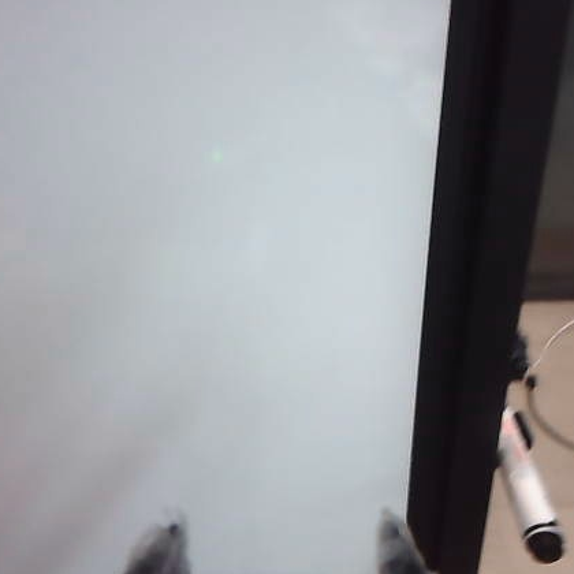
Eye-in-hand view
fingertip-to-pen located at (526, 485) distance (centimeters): 20.9
